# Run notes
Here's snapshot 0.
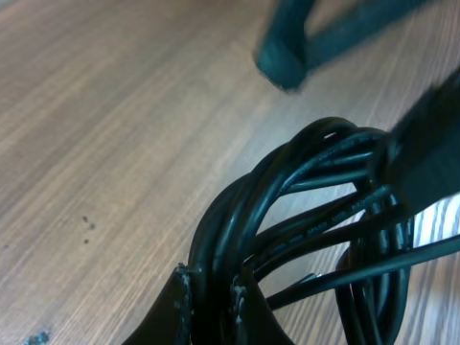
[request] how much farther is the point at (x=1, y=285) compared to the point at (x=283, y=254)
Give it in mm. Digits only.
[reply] 142
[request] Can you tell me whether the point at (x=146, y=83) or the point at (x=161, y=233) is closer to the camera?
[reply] point at (x=161, y=233)
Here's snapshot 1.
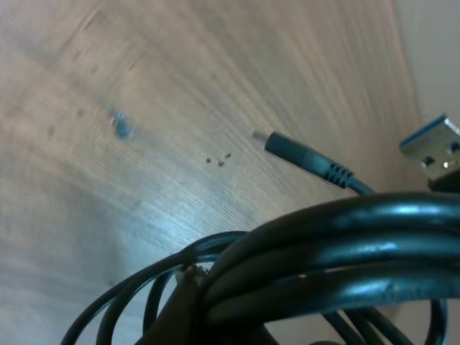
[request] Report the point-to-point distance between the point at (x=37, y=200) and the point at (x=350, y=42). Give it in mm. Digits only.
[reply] 360
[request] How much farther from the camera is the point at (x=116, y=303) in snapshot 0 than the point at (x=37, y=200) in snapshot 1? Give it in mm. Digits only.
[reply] 77
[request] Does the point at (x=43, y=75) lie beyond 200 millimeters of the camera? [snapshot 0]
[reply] Yes.
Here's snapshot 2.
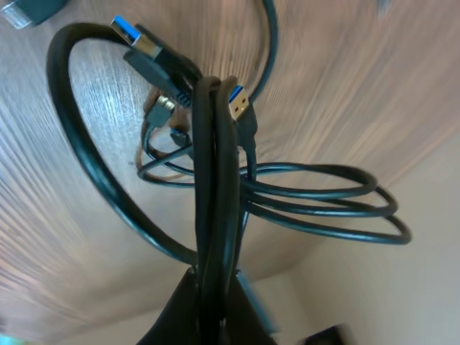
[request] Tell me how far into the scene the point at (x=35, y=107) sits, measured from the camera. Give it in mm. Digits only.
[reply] 188
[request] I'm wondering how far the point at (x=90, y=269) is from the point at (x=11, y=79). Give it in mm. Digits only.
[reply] 369
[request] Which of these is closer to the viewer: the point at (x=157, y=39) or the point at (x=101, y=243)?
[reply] point at (x=157, y=39)
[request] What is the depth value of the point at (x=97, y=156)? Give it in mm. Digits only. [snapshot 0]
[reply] 331
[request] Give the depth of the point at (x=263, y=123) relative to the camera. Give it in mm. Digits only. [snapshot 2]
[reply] 284
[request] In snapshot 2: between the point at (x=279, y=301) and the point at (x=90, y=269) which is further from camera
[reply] point at (x=279, y=301)
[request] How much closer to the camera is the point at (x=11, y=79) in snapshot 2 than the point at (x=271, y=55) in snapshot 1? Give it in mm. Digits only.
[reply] 124
